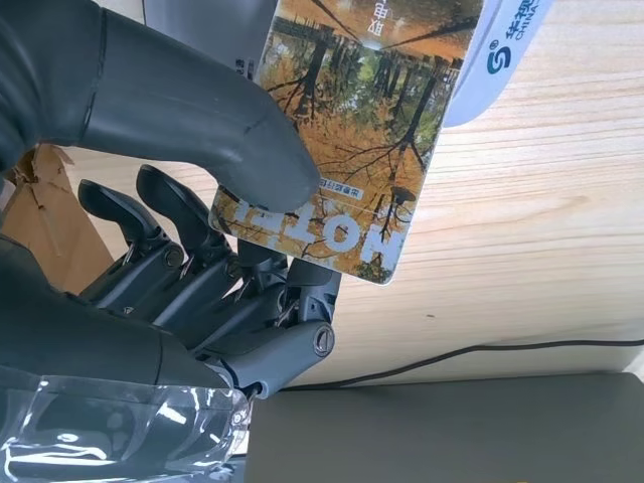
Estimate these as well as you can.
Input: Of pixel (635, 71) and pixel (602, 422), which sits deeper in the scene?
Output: pixel (602, 422)
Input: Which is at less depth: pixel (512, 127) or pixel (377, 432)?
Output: pixel (512, 127)
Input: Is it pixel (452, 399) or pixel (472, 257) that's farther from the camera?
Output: pixel (452, 399)
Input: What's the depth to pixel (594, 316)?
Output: ~13.4 inches
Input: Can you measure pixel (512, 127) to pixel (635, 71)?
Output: ~2.0 inches
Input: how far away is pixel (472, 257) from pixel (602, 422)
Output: ~8.6 inches
